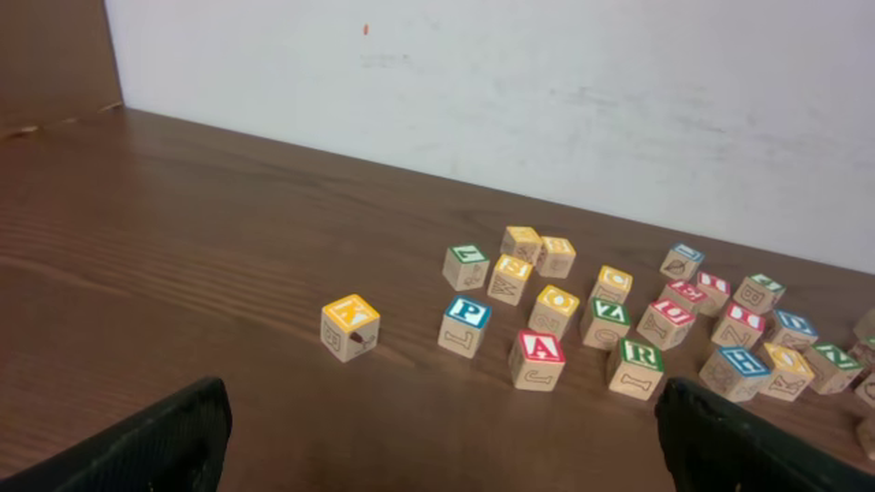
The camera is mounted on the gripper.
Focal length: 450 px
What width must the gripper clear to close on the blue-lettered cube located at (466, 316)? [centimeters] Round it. The blue-lettered cube located at (466, 316): about 3 cm.
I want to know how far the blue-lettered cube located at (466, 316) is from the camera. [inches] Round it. Its depth is about 13 in.
